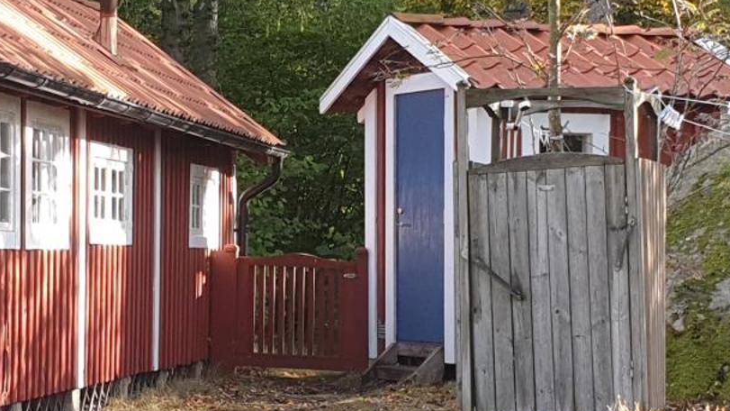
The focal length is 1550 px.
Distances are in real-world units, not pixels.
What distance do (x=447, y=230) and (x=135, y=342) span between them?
3.17 m

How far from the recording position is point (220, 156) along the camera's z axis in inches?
680

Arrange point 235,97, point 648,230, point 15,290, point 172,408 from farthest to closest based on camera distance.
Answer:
point 235,97 > point 172,408 > point 15,290 > point 648,230

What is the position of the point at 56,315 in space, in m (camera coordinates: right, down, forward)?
(-2.29, 0.82, 11.37)

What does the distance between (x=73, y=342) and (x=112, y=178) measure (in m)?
1.84

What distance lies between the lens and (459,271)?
350 inches

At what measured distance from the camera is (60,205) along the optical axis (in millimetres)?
11585

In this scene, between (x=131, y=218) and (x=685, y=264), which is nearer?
(x=685, y=264)

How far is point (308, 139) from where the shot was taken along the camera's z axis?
969 inches

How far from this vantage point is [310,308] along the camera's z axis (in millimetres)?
16460

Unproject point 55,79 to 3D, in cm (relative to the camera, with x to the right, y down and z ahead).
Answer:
(-197, -80, 975)

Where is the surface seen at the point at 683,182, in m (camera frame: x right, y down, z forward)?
(2.51, -0.18, 12.64)

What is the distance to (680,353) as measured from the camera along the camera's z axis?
1081 cm

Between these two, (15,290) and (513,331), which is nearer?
(513,331)

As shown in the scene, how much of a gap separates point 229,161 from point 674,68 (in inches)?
219

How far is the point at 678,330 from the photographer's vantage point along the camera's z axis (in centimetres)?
1099

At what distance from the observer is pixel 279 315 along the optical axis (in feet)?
54.1

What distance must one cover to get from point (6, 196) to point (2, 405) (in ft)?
4.67

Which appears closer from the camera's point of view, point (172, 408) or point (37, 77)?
point (37, 77)

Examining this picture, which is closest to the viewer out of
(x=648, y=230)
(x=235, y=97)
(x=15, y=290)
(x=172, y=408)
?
(x=648, y=230)

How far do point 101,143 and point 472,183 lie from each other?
4.64 m

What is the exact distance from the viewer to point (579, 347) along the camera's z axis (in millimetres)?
8637

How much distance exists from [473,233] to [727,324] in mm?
2745
